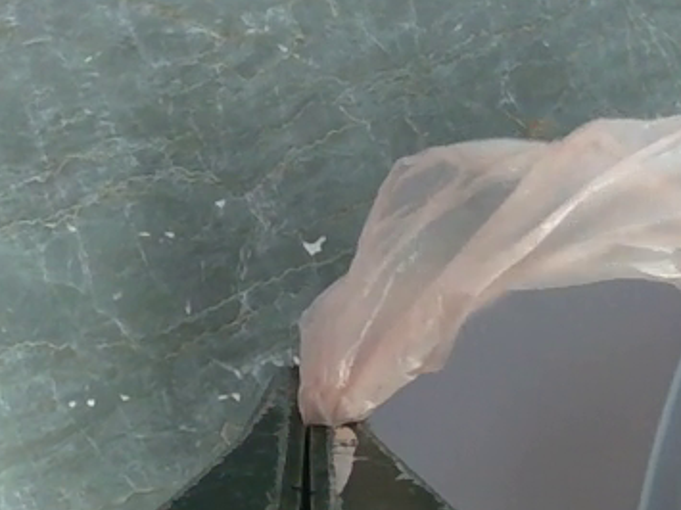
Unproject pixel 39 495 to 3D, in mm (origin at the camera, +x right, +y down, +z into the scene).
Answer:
(-121, 96, 325)

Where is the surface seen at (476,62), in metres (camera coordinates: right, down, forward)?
(0.067, -0.095, 0.416)

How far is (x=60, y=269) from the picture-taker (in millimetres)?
337

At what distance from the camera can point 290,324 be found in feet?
1.207

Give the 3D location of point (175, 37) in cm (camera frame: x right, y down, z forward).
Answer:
(-7.3, -9.5, 36.5)

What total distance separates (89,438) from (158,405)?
31mm

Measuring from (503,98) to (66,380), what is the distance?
0.248 metres

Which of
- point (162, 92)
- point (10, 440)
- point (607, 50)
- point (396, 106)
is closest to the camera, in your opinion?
point (10, 440)

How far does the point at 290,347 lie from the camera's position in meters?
0.366

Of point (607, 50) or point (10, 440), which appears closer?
point (10, 440)

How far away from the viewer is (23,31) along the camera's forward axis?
0.343m

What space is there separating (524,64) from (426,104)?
6.1 centimetres

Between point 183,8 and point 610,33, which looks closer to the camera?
point 183,8

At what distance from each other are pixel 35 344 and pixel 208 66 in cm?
14.1

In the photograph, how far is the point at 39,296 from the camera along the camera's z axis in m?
0.333

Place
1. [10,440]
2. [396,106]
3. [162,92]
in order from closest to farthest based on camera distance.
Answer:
[10,440], [162,92], [396,106]

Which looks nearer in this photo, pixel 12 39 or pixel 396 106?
pixel 12 39

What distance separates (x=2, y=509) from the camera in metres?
0.319

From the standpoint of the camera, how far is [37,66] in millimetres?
343

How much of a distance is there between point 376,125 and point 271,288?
93 mm

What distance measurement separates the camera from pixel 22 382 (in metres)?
0.327

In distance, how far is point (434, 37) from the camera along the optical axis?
1.343ft

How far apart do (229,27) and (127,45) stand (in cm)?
4.6
